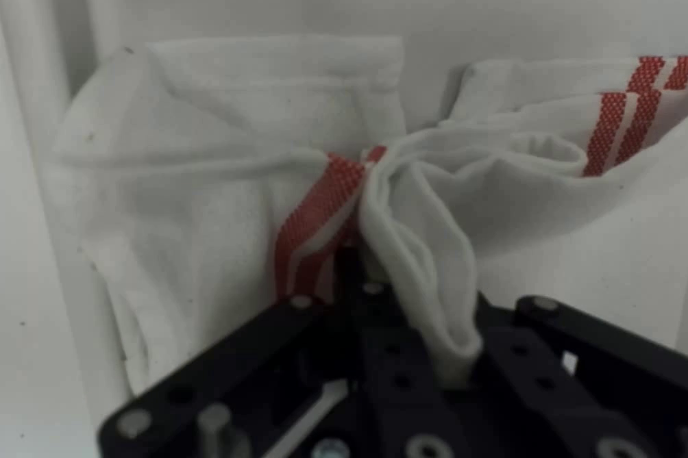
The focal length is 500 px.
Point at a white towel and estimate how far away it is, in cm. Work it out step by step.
Pixel: (225, 131)
Endpoints: (64, 219), (636, 197)
Size in the image = √((636 - 64)² + (219 - 197)²) = 572 px
Real size ≈ 19.0 cm
Depth = focal length × real size / size in the image = 500 × 19.0 / 572 = 16.6 cm
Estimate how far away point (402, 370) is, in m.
0.091
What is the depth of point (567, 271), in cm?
18.0
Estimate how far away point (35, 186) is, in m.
0.169
